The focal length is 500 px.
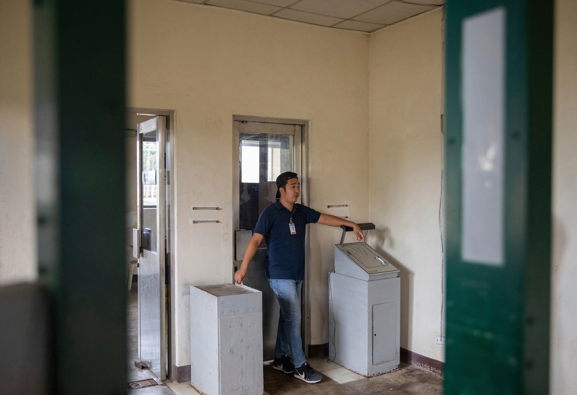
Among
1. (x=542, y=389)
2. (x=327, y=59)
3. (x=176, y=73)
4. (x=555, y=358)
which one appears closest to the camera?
(x=542, y=389)

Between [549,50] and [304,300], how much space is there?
4049mm

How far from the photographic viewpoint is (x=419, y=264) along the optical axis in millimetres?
4348

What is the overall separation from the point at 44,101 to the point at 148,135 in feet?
12.7

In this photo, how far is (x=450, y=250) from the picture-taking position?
707mm

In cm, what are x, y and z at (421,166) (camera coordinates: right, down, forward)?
(114, -26, 430)

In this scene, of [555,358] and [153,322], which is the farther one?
[153,322]

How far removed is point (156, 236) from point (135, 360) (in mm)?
1235

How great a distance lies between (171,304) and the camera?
397cm

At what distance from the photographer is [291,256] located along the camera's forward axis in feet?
13.4

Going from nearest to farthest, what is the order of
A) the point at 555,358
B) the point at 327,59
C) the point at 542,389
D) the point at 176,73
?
the point at 542,389 → the point at 555,358 → the point at 176,73 → the point at 327,59

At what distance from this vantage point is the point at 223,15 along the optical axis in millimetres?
4062

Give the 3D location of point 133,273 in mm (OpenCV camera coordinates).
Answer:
(-2336, 1139, 7574)

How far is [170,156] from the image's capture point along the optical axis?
3.90 metres

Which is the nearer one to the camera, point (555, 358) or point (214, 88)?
point (555, 358)

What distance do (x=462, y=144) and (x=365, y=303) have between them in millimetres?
3514

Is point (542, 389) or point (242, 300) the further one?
point (242, 300)

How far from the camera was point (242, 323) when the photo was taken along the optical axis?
353cm

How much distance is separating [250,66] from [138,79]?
95 cm

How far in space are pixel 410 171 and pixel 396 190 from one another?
0.77 ft

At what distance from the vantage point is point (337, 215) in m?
4.66

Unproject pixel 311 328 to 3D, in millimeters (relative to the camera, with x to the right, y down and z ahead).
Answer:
(209, 1189, 4582)

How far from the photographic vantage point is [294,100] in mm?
4406
